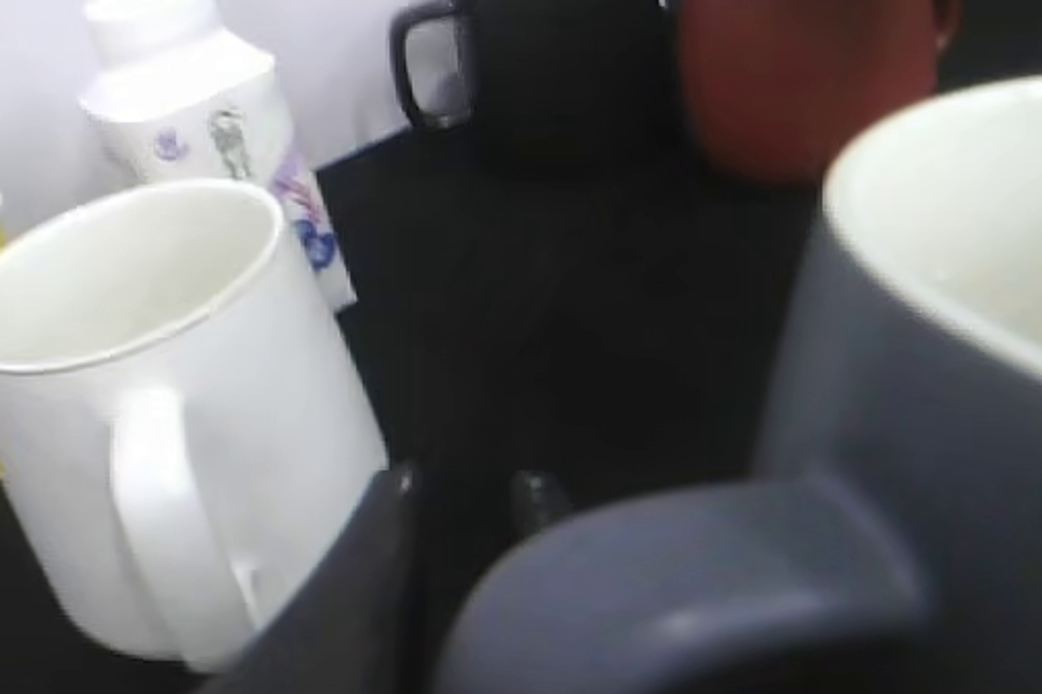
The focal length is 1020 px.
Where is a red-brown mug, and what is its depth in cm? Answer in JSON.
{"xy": [804, 25], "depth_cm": 33.8}
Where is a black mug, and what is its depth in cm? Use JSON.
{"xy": [576, 25], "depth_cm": 39.0}
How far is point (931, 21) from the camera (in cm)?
35.1
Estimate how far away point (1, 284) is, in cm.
24.9
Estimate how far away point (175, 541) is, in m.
0.18
